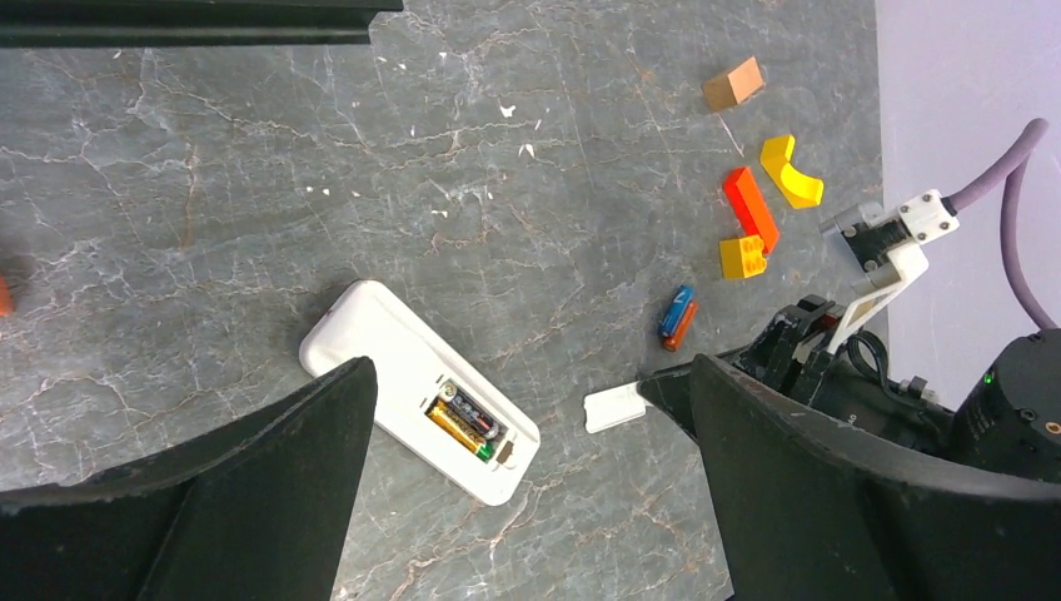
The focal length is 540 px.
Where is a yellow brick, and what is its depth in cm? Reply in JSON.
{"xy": [742, 249], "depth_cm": 42.9}
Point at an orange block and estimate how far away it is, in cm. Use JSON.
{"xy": [738, 187], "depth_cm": 44.1}
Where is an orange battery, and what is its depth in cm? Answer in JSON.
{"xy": [672, 343], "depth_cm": 38.4}
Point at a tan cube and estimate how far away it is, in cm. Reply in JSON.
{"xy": [727, 90], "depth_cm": 42.1}
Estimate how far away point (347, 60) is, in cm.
25.0
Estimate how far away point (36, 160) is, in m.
0.181
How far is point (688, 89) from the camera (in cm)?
42.2
